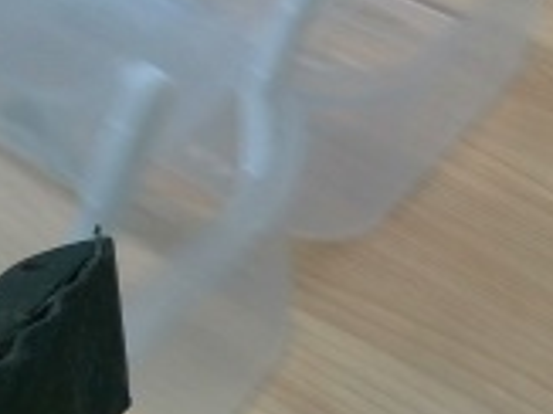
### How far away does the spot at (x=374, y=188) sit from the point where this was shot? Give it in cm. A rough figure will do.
29

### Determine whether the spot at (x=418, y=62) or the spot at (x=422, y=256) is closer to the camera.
spot at (x=418, y=62)

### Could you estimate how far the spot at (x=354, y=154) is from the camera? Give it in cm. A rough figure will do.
26

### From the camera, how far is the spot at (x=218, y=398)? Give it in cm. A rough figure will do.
25

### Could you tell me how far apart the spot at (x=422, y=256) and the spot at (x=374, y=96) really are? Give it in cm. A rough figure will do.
9

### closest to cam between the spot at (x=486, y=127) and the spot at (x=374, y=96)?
spot at (x=374, y=96)

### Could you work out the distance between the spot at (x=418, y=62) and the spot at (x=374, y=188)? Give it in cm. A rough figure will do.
6

